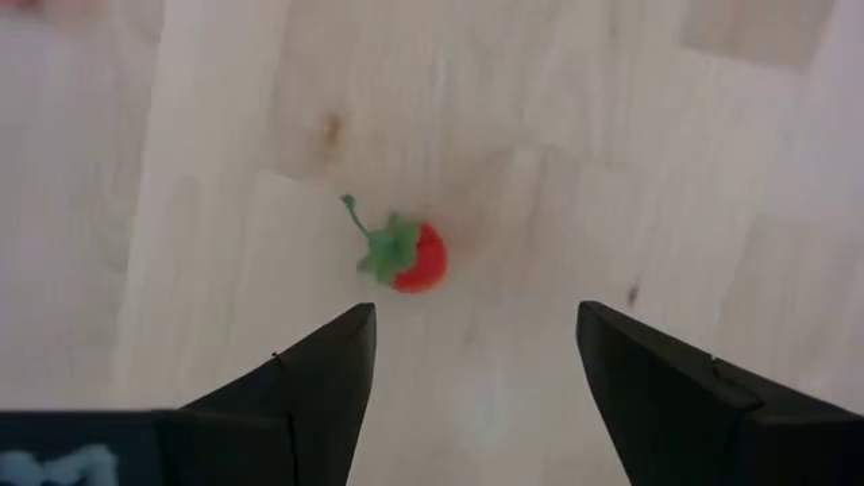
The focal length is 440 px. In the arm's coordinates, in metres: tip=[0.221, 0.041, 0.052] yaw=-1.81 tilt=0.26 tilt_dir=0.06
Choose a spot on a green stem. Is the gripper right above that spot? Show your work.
Green stem: at (404, 253)
Going straight down, the gripper lands at: (473, 275)
Gap right in the picture ≈ -0.026 m
Gap up in the picture ≈ 0.009 m
Picture right, in the arm's axes = (cos(yaw), sin(yaw)) = (cos(-1.81), sin(-1.81)) = (-0.237, -0.972)
Picture up, in the arm's axes = (-sin(yaw), cos(yaw)) = (0.972, -0.237)
Move = gap right × picture right + gap up × picture up = -0.026 × (-0.237, -0.972) + 0.009 × (0.972, -0.237) = (0.015, 0.023) m
Goal = tip + move = (0.221, 0.041) + (0.015, 0.023) = (0.236, 0.064) m
Distance to move = √(0.015² + 0.023²) = 0.027 m
Lined up (within 0.02 m)? 0.027 ≥ 0.02, so no
